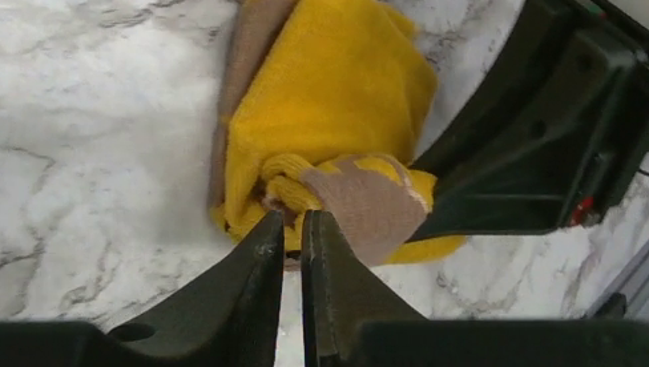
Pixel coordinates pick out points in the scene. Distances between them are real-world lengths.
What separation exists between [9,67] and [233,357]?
15.5cm

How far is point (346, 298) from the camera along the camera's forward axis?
0.089 metres

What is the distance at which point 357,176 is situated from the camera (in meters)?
0.228

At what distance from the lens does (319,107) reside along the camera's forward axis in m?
0.254

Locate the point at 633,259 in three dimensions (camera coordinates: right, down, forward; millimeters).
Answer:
(355, 87, 665)

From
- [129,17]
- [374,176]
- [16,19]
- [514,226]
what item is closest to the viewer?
[16,19]

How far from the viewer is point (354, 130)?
269 mm

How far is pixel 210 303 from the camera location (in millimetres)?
87

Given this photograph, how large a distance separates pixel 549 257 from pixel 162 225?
1.227 ft

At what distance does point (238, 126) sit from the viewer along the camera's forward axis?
9.11 inches

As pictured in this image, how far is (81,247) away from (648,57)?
0.222 meters

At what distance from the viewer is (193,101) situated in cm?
23.0

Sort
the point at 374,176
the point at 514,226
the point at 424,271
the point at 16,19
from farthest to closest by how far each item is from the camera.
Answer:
the point at 424,271
the point at 514,226
the point at 374,176
the point at 16,19

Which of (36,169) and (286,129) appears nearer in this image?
(36,169)

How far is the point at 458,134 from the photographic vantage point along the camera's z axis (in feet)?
0.864

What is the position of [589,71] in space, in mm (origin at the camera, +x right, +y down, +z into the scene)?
(103, -44, 222)

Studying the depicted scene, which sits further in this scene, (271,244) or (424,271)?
(424,271)

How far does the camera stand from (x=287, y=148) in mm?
240

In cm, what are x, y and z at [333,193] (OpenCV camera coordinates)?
(0.3, 0.4, 22.1)

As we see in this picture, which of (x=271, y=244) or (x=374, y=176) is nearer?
(x=271, y=244)

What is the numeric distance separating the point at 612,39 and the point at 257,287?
188 millimetres

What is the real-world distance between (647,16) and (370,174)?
124mm
